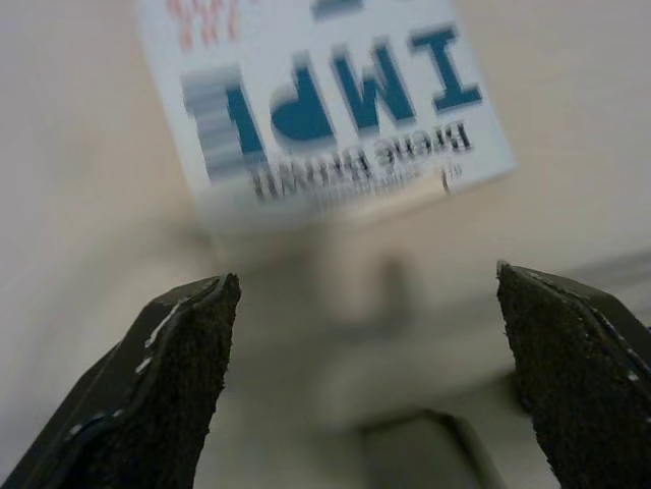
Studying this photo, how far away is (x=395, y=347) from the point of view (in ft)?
0.608

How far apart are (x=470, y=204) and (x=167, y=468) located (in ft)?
0.506

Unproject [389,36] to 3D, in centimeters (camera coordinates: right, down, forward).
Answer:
(2.6, -8.9, 17.6)

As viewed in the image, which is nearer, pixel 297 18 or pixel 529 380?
pixel 529 380

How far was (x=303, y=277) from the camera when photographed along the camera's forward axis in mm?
179

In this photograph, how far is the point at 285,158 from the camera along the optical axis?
17.6 cm

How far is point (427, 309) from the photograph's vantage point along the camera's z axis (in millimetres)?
183

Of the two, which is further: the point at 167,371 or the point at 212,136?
the point at 212,136

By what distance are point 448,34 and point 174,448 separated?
182mm

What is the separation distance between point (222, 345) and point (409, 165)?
0.118m

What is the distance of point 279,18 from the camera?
17.5 centimetres

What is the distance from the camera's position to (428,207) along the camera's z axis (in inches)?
7.09

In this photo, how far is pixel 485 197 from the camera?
181 mm

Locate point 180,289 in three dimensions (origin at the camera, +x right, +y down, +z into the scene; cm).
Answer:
(-3.1, 1.0, 8.9)

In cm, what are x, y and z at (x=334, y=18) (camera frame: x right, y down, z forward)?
(0.3, -9.6, 17.6)

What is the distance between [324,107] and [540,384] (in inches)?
5.27

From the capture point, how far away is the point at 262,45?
17.5 cm

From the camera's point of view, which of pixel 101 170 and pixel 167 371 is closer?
pixel 167 371

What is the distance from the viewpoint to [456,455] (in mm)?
199
